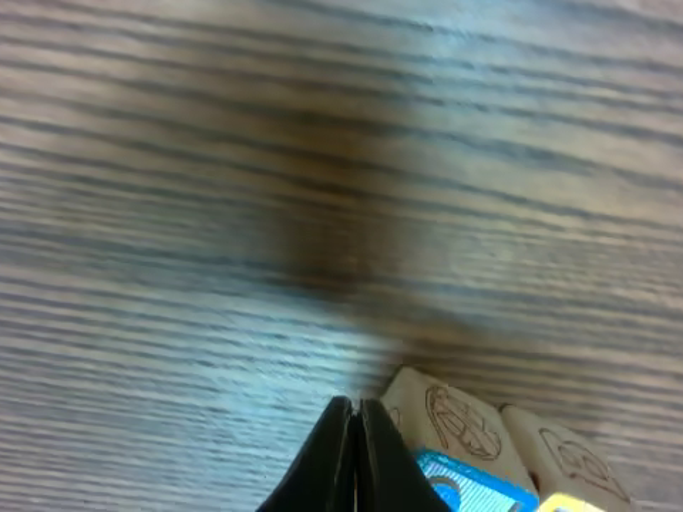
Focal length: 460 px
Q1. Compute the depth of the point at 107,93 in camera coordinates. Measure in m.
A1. 0.100

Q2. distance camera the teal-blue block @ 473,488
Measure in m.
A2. 0.093

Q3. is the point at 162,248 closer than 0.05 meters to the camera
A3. no

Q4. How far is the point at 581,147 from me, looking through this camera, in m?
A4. 0.101

